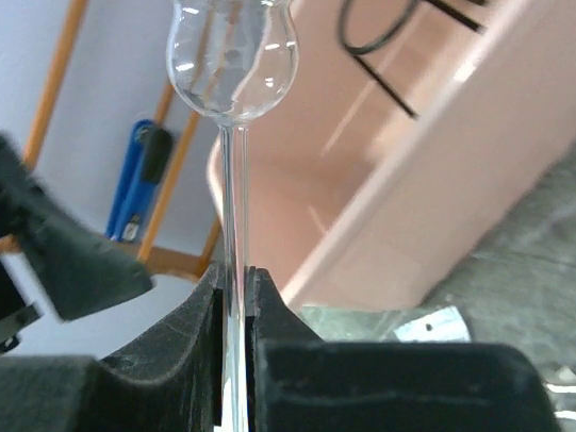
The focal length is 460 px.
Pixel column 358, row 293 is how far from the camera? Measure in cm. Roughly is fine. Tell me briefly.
Pixel column 358, row 293 sits 32 cm from the camera.

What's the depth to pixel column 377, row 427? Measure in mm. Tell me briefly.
From the lens, pixel column 377, row 427 is about 31 mm away.

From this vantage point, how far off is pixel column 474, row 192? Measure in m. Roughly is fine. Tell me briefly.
The distance between the lens and pixel column 474, row 192 is 0.30 m.

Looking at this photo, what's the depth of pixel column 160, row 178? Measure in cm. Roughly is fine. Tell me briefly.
The depth of pixel column 160, row 178 is 52 cm.

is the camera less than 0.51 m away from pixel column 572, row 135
yes

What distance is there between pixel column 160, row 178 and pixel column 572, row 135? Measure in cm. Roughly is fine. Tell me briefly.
From pixel column 160, row 178 to pixel column 572, row 135 it is 40 cm.

